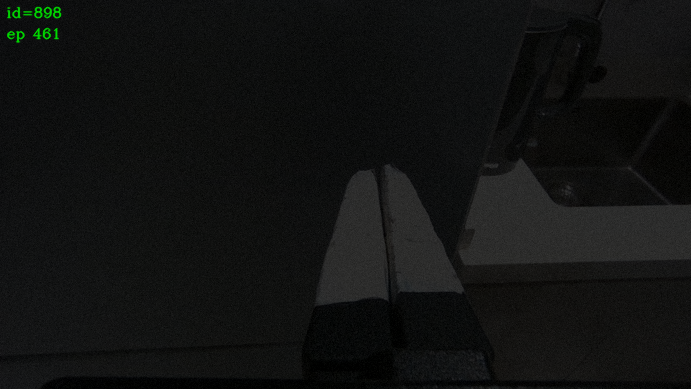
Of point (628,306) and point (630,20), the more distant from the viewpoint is point (630,20).
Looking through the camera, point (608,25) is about 78.0 cm away.
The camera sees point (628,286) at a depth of 48.1 cm.
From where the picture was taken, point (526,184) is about 55.4 cm away.
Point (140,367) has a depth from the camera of 42.4 cm.
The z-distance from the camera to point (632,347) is 60.4 cm.
